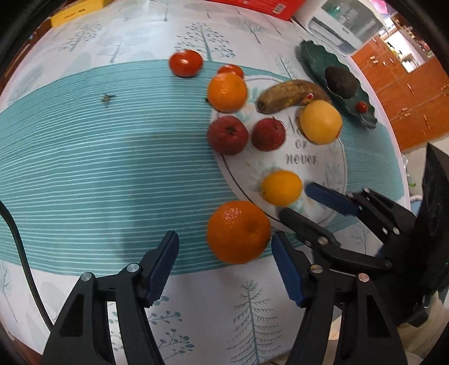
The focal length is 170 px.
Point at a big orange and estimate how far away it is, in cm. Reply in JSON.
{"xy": [238, 232], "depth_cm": 10.3}
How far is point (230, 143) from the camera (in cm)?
12.9
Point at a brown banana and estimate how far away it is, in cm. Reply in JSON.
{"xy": [292, 95], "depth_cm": 16.0}
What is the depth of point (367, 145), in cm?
25.3
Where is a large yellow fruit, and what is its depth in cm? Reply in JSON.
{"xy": [321, 122], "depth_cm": 15.3}
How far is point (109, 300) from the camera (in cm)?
5.9
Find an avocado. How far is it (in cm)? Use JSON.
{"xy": [341, 82], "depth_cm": 19.5}
